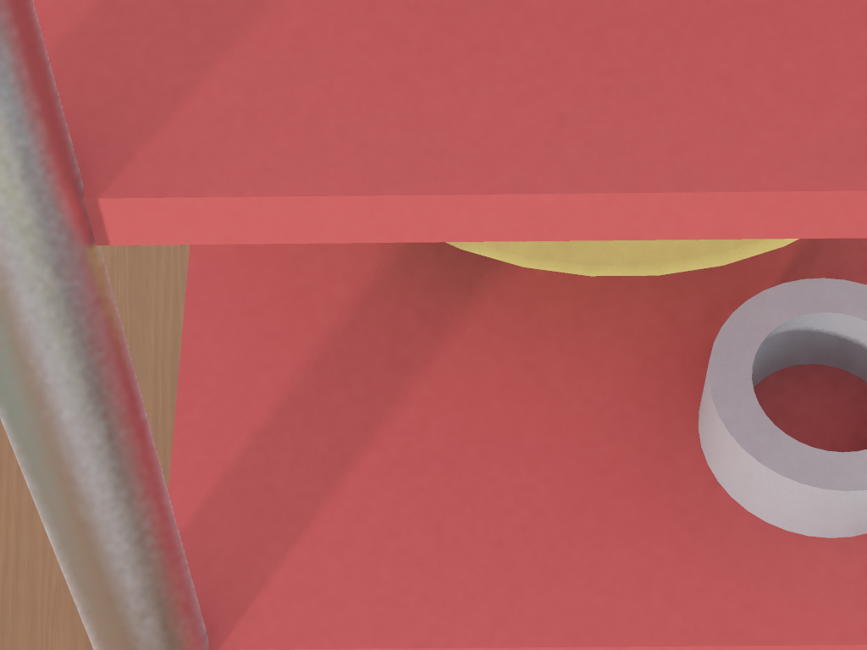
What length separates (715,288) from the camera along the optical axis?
397 millimetres

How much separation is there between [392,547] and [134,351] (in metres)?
0.389

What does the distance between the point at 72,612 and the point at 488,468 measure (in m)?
0.340

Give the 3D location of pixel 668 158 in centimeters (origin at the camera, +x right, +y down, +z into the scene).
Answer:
(3.0, -2.1, 23.8)

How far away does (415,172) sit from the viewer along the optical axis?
238 mm

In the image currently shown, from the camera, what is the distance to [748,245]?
37.6cm

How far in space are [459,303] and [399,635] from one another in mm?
77

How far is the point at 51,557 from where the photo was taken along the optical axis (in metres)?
0.686

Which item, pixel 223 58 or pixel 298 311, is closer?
pixel 223 58

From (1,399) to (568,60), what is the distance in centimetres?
9.2

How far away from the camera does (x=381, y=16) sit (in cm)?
25.3

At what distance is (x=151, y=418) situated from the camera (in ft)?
2.357

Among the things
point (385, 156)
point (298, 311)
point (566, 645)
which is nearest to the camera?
point (385, 156)

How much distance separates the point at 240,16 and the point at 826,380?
177 mm

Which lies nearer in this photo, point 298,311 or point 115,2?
point 115,2

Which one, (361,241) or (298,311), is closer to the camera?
(361,241)

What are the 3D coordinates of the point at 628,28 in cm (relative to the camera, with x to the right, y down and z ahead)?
(2.6, -4.0, 25.1)

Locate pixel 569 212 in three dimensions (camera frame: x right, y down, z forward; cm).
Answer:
(1.7, -1.5, 23.9)

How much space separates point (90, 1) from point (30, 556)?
0.461 m

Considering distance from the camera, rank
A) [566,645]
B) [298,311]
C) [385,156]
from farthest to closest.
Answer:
[298,311], [566,645], [385,156]

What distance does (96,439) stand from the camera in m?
0.269

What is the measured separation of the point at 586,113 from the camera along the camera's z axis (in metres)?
0.243

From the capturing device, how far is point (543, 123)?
242 mm
